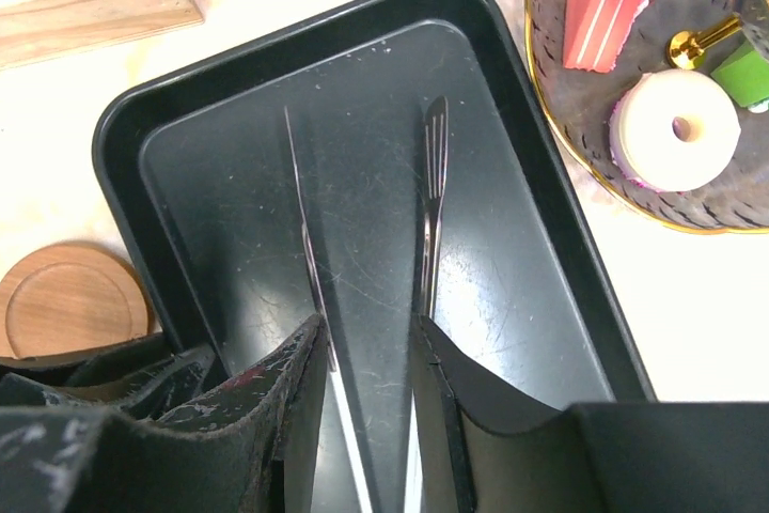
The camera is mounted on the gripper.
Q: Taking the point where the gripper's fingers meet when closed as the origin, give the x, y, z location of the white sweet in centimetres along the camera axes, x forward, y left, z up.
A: 10.6, -16.6, 9.8
